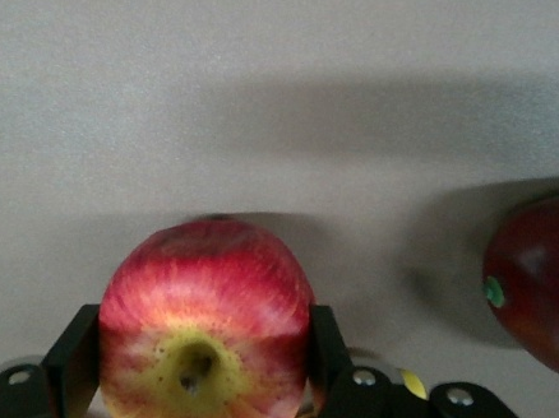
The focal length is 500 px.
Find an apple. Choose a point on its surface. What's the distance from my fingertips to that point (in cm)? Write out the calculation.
Where the fingertips would meet: at (205, 345), depth ≈ 16.4 cm
Apple: at (203, 337), depth ≈ 13.7 cm
Ahead = object depth − fingertip depth = 13.7 − 16.4 = -2.7 cm
Right of the fingertips ≈ 0.1 cm
Down from the fingertips ≈ -1.3 cm
Total distance = √(ahead² + right² + down²) = √((-2.7)² + 0.1² + (-1.3)²) = 3.0 cm
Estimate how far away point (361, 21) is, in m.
0.181
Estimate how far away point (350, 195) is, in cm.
18.7
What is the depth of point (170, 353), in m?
0.139
